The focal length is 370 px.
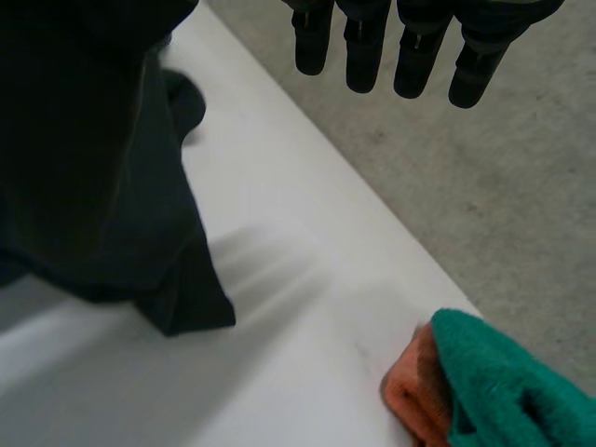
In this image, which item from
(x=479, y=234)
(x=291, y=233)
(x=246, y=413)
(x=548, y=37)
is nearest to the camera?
(x=246, y=413)

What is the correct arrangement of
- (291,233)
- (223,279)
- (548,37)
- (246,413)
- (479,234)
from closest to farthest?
1. (246,413)
2. (223,279)
3. (291,233)
4. (548,37)
5. (479,234)

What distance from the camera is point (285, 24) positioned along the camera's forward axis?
0.704 meters

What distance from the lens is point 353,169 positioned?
2.278 ft

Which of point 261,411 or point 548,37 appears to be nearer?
point 261,411

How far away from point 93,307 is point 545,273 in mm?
647

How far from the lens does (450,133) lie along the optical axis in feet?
2.006

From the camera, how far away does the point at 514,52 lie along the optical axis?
1.798ft

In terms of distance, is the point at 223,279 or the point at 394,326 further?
the point at 394,326

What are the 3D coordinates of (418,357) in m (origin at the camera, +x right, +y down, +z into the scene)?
(0.112, 0.124, 0.330)

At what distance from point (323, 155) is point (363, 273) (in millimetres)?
264

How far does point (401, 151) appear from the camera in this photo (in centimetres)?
65.3

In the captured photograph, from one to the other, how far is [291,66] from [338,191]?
313 millimetres

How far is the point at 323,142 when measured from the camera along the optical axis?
0.675m

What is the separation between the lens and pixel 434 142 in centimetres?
62.5

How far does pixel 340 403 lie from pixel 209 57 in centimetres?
50.8

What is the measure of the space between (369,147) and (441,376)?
0.460m

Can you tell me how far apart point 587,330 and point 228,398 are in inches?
24.55

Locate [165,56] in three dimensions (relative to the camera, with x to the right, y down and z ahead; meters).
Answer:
(-0.159, -0.202, 0.448)

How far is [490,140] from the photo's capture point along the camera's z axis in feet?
1.923

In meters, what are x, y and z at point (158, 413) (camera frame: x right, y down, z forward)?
(-0.068, 0.097, 0.182)

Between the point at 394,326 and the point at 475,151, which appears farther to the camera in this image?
the point at 475,151

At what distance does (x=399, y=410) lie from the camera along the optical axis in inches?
11.19
